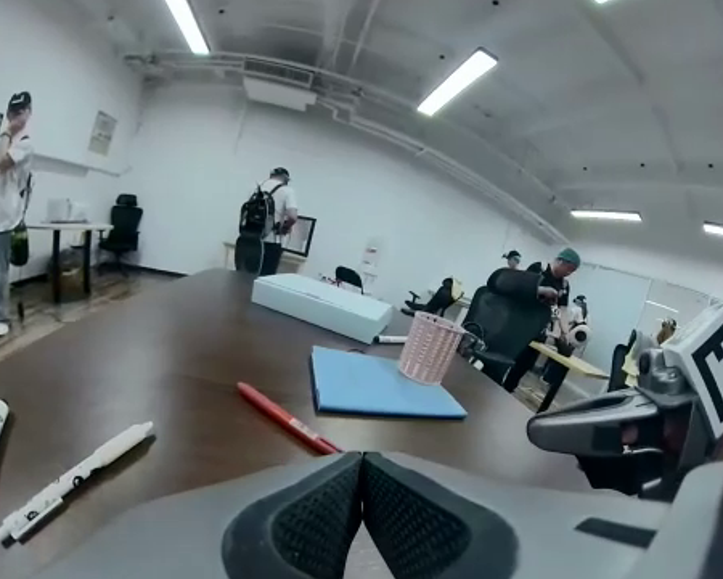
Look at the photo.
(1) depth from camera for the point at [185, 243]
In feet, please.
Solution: 10.7
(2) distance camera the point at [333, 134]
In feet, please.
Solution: 11.8
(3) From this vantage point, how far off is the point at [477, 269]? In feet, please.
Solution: 14.4
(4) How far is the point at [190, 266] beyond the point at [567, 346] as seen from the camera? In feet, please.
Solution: 5.5
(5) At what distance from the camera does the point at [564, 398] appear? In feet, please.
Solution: 8.8
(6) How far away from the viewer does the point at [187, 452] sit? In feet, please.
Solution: 0.4
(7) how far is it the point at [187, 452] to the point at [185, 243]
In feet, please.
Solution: 13.5
